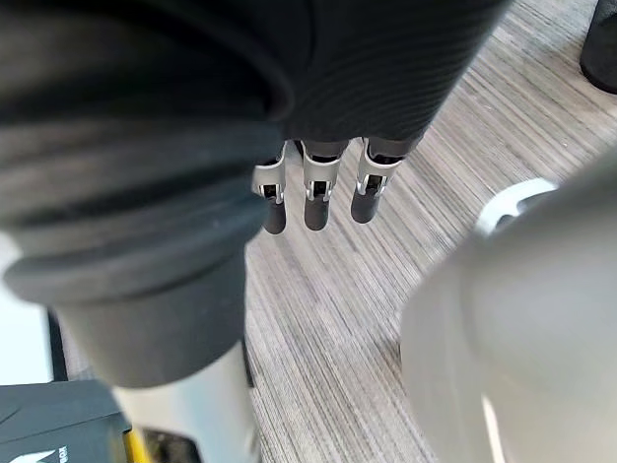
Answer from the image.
The image puts the surface at (280, 443) at a depth of 0.56 m.
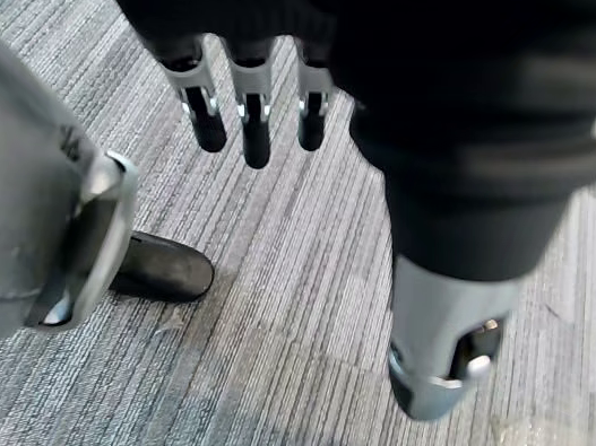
The image puts the surface at (223, 412) at a depth of 0.37 m.
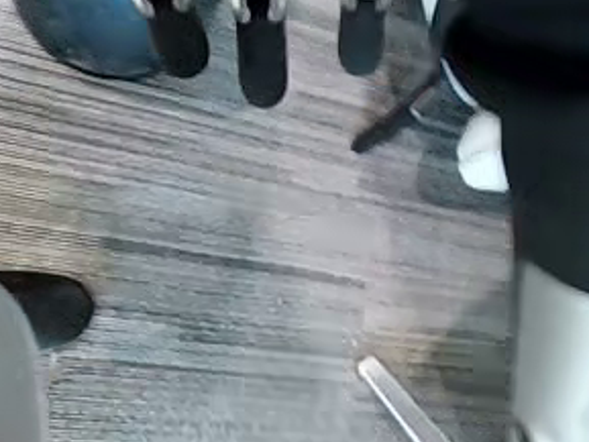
The image puts the surface at (115, 64) at a depth of 0.55 m.
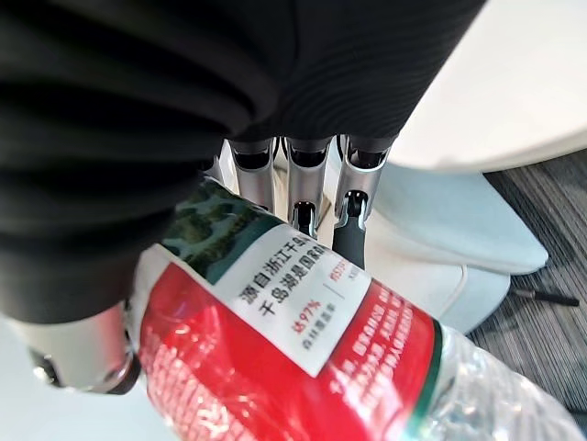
The image puts the surface at (349, 168) at a depth of 0.13 m.
